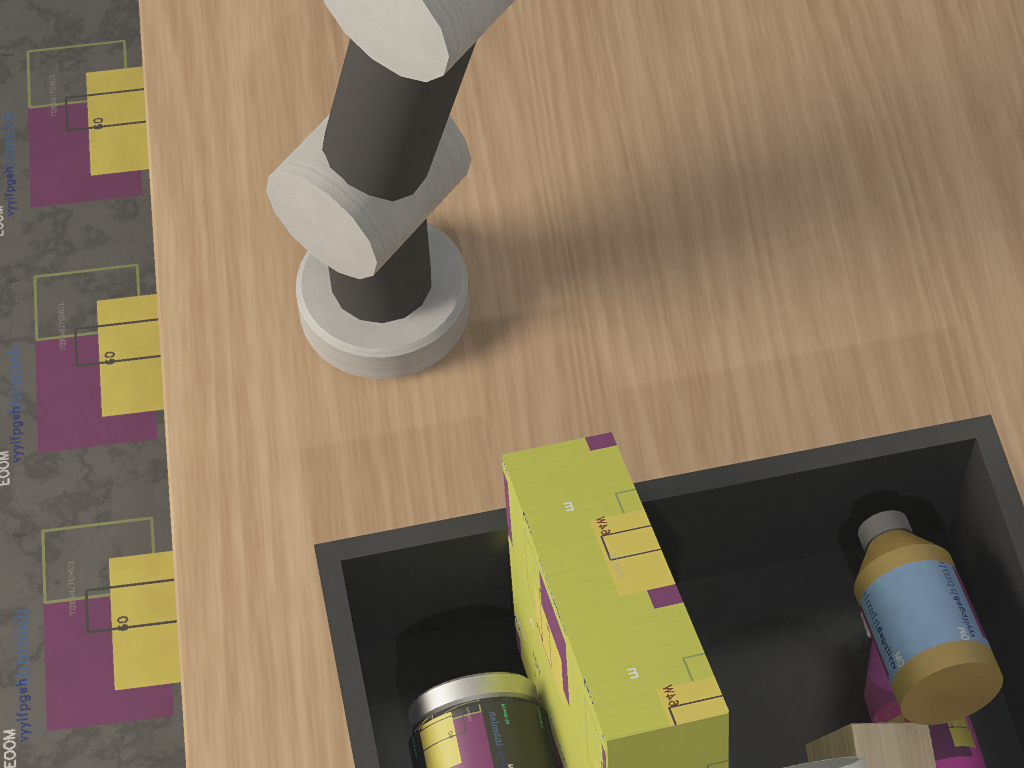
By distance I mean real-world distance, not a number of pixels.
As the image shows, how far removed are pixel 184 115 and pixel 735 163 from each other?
383 mm

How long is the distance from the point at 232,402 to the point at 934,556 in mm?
471

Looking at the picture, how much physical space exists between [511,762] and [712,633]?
203 millimetres

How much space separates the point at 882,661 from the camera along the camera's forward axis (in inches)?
52.91

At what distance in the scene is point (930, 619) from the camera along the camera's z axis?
1324 millimetres

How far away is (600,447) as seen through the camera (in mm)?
1335

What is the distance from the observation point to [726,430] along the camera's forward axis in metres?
1.535

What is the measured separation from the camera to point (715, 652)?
4.769 feet

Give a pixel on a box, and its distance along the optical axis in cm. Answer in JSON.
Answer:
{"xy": [605, 616], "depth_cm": 123.7}

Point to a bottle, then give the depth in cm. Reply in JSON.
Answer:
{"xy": [923, 624], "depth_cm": 132.3}

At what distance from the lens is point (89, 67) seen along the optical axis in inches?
111.13

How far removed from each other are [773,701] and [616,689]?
0.263 metres

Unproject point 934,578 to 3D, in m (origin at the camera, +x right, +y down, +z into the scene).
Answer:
(0.236, 0.109, 1.342)

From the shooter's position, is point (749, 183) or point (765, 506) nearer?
point (765, 506)

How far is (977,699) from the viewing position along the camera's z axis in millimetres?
1337

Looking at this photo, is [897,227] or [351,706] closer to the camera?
[351,706]

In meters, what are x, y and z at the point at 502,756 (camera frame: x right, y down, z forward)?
(-0.005, 0.203, 1.308)

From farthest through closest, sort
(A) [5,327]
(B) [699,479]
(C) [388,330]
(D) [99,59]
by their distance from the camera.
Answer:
(D) [99,59] > (A) [5,327] > (C) [388,330] > (B) [699,479]

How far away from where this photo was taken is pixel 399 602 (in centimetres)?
142.1
